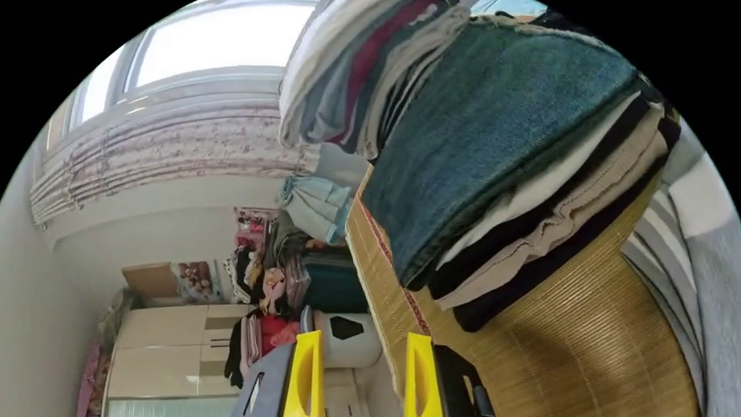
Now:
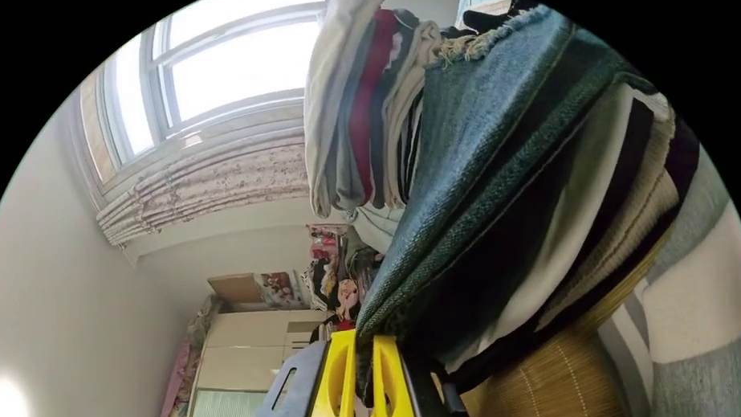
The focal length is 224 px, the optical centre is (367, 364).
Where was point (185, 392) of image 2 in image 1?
[96, 403]
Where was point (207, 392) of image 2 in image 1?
[119, 402]
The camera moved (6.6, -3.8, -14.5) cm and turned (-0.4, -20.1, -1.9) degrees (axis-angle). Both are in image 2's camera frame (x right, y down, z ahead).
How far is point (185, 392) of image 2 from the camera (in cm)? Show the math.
Same point in image 1: (96, 403)
Lens distortion: too large to triangulate
Depth by eye ≈ 213.7 cm
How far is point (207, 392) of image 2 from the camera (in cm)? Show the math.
Same point in image 1: (119, 402)
Lens distortion: too large to triangulate
Depth by eye ≈ 214.8 cm
